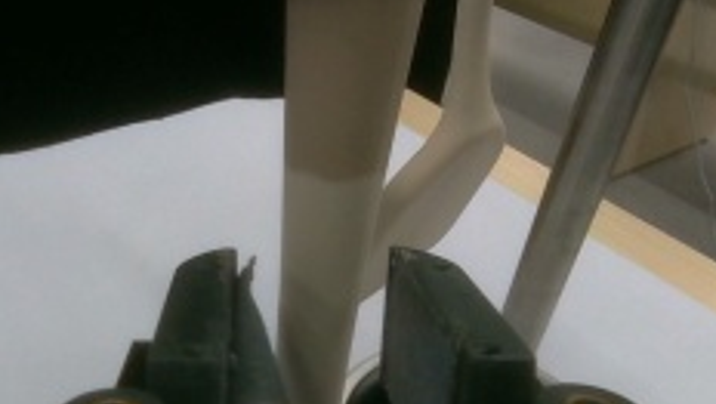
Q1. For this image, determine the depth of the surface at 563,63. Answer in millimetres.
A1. 2452

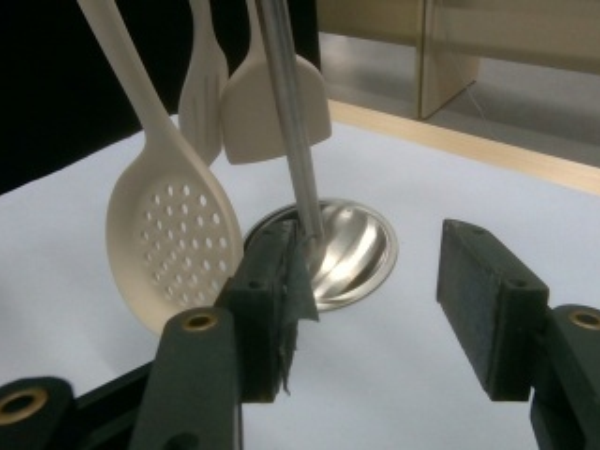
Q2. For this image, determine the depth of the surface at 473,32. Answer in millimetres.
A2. 1550

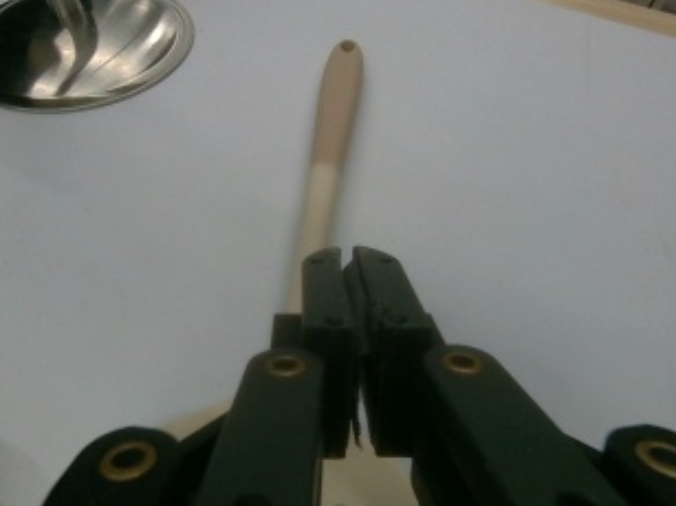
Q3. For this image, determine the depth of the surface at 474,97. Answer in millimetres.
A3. 299

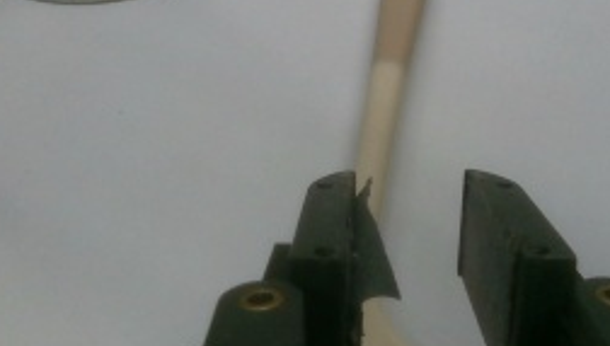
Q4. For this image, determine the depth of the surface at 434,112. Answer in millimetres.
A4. 233

